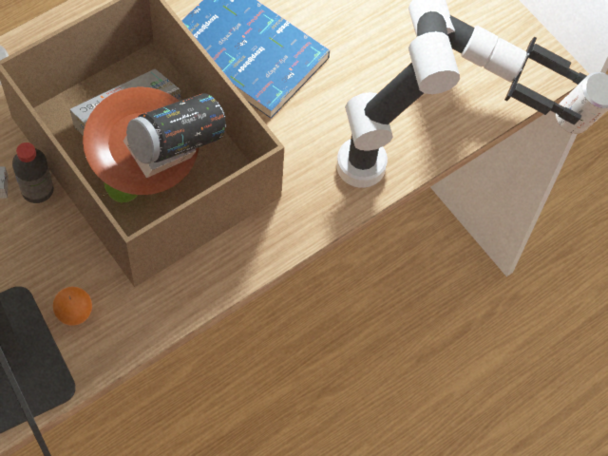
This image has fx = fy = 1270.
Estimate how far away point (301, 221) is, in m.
2.168
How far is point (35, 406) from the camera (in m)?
1.990
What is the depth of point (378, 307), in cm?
305.4
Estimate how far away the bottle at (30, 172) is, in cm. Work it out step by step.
Actual size ≈ 5.2 cm
Endpoints: (16, 177), (47, 168)
Size in the image = √((47 − 16)² + (177 − 168)²) = 32 px
Depth = focal length × actual size ÷ size in the image = 1270 × 5.2 ÷ 32 = 206.4 cm
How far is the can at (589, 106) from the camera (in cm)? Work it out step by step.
Actual size ≈ 6.3 cm
Endpoints: (574, 90), (599, 117)
Size in the image = √((599 − 574)² + (117 − 90)²) = 37 px
Depth = focal length × actual size ÷ size in the image = 1270 × 6.3 ÷ 37 = 216.2 cm
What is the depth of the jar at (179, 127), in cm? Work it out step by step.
Actual size ≈ 16.2 cm
Endpoints: (129, 145), (223, 112)
Size in the image = √((223 − 129)² + (145 − 112)²) = 100 px
Depth = focal length × actual size ÷ size in the image = 1270 × 16.2 ÷ 100 = 205.7 cm
